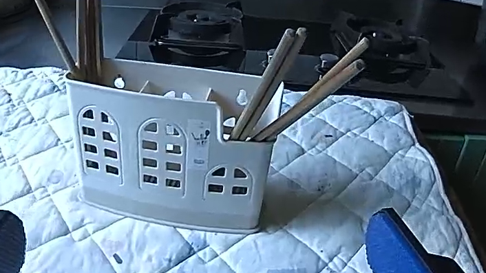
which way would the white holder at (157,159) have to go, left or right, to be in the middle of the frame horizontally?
right
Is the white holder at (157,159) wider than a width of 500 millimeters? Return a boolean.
false
